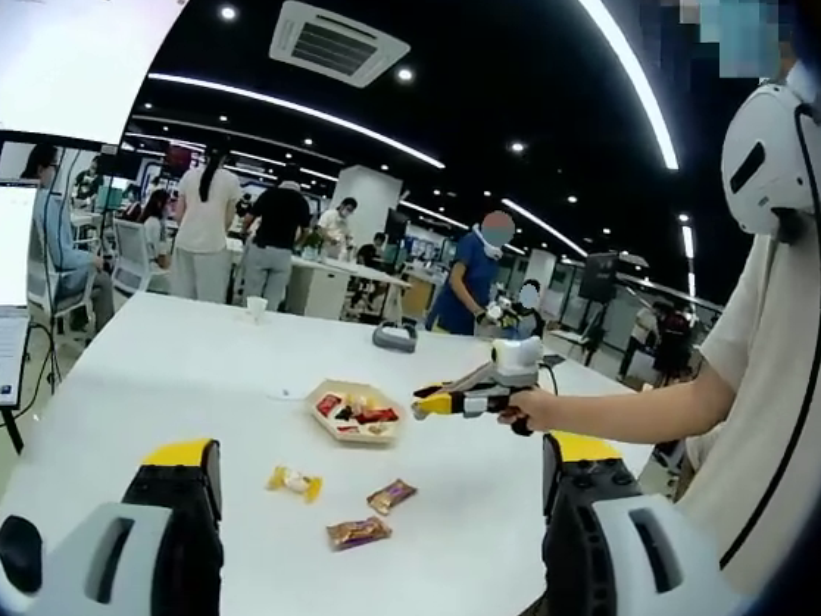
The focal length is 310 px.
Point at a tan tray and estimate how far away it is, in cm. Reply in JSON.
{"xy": [358, 410], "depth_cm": 61.9}
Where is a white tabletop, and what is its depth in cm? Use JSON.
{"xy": [175, 372], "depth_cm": 55.0}
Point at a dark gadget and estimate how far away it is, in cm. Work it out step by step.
Position in the image: (393, 334)
Edges: (372, 335), (416, 339)
Apparent span = sqrt((416 - 372)**2 + (339 - 335)**2) = 44 px
Physical span ~ 17.0 cm
Depth = focal length * physical span / apparent span = 310 * 17.0 / 44 = 119.8 cm
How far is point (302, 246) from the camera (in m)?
3.402
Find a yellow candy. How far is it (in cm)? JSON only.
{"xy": [292, 482], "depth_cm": 37.2}
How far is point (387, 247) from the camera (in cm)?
448.1
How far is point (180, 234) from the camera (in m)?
1.682
